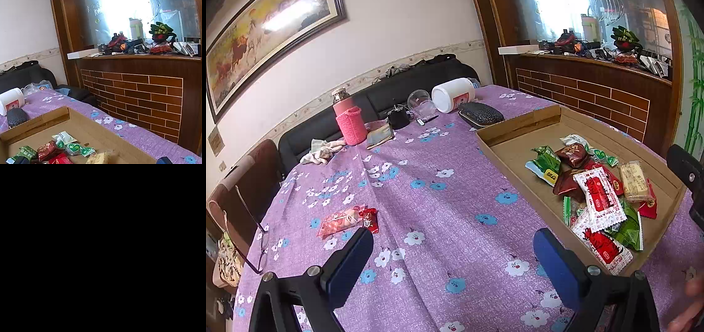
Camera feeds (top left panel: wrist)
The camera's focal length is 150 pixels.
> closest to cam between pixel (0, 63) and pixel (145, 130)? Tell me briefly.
That would be pixel (145, 130).
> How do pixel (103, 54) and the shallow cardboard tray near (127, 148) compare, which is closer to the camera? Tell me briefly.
Looks like the shallow cardboard tray near (127, 148).
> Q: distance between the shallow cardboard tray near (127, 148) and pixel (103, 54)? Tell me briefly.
Around 0.984 metres.
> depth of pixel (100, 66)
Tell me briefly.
Maybe 1.162 metres.
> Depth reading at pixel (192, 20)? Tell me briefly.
Depth: 0.694 metres.
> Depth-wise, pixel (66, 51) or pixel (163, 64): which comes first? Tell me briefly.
It looks like pixel (163, 64) is nearer.
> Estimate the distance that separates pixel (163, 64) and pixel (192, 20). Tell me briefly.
I'd say 0.327 metres.
